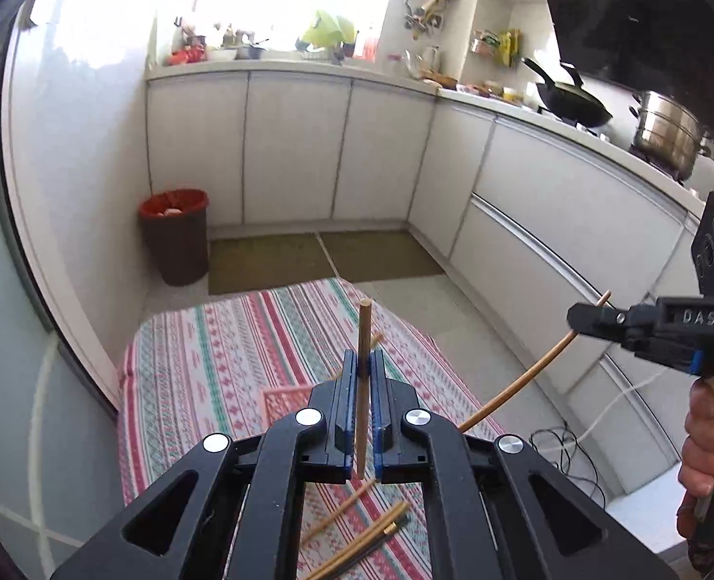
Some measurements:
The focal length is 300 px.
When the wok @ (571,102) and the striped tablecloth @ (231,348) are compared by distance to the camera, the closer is the striped tablecloth.
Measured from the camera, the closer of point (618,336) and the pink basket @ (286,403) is point (618,336).
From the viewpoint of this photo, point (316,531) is 11.0 inches away.
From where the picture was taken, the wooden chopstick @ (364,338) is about 4.6 inches away.
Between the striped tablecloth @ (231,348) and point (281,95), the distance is 34.6 inches.
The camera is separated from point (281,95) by 34.2 inches.
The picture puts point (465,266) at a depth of 42.8 inches.
